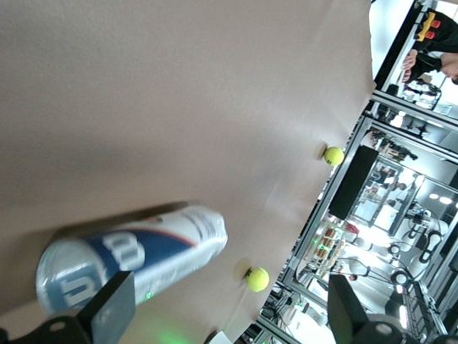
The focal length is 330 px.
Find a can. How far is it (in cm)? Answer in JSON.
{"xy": [163, 246], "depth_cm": 32.5}
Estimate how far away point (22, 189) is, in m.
0.227
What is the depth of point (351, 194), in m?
1.970
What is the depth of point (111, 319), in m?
0.127
